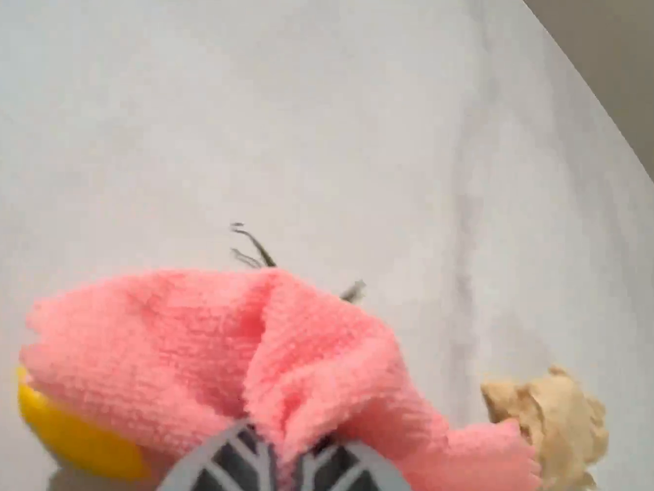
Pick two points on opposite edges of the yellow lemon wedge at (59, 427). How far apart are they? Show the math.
Physical size ≈ 3.3 cm
Edge pixels: (17, 398), (138, 481)
Size in pixels = √((138 - 17)² + (481 - 398)²) = 147 px
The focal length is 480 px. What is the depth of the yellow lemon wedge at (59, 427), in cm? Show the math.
Depth = focal length · physical size / size in pixels = 480 · 3.3 / 147 = 10.8 cm
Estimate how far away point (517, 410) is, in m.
0.181
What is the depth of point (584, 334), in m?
0.270
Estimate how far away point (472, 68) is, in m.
0.350
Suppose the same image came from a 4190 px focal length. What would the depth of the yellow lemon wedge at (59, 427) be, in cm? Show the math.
Depth = focal length · physical size / size in pixels = 4190 · 3.3 / 147 = 94.1 cm
